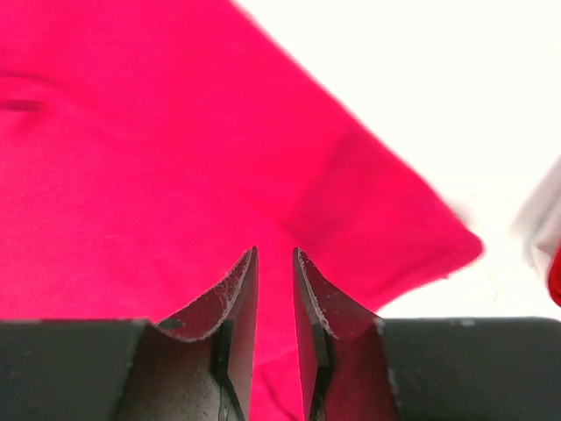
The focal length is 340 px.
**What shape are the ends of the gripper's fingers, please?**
Pointed and tapered

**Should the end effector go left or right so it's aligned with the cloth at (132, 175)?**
Left, no doubt.

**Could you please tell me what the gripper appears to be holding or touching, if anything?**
Nothing clearly held; it's over the cloth

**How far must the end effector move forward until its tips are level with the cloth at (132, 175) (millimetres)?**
51 mm ahead.

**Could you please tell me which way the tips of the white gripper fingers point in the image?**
They point up, but the fingers are black

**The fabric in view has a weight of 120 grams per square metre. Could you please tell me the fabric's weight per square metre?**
120 grams per square metre

